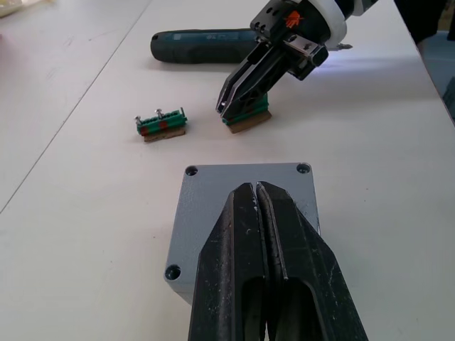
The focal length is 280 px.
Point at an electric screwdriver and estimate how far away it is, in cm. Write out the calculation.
Location: (202, 44)
Endpoints: (204, 30), (204, 62)
Size in the image = 62 − 30 = 32 px
Physical size ≈ 3.6 cm
Distance from the camera = focal length × physical size / size in the image = 280 × 3.6 / 32 = 31.5 cm
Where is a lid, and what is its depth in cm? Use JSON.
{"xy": [214, 195], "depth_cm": 15.5}
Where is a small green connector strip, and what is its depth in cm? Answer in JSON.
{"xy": [247, 115], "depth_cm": 26.3}
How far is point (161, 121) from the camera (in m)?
0.262
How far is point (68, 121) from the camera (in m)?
0.306
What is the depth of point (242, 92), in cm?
23.7
